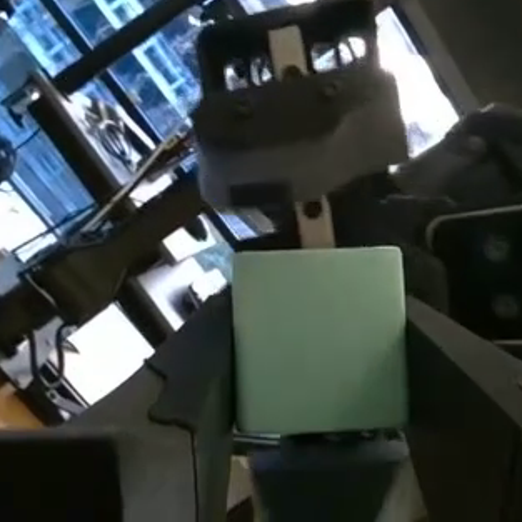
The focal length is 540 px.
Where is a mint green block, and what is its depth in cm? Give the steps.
Position in the image: (317, 299)
Endpoints: (317, 251), (323, 431)
Apparent size = √((323 - 317)² + (431 - 251)²) = 180 px
True size ≈ 3.0 cm
Depth = focal length × true size / apparent size = 540 × 3.0 / 180 = 9.0 cm
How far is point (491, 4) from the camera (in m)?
3.16
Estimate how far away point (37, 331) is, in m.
0.60
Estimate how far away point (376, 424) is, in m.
0.09
